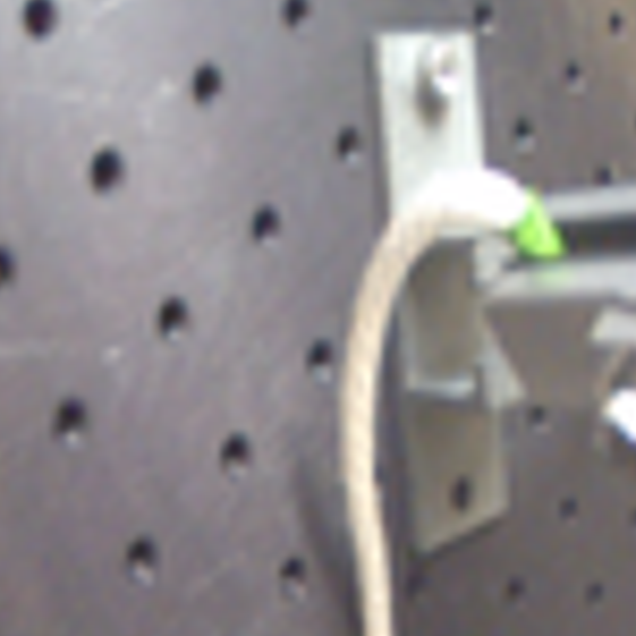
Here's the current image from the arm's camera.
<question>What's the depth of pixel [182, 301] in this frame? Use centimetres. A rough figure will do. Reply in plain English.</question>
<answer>Seen from the camera, pixel [182, 301] lies at a depth of 17cm.</answer>
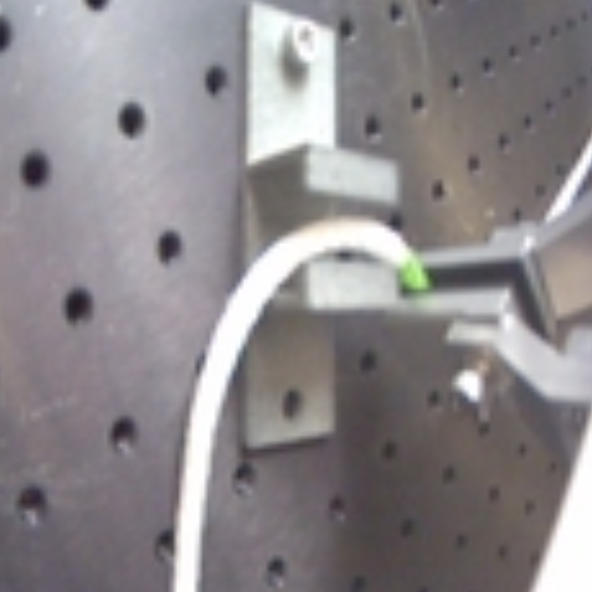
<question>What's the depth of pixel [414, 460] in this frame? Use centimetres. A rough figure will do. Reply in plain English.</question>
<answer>Seen from the camera, pixel [414, 460] lies at a depth of 18cm.</answer>
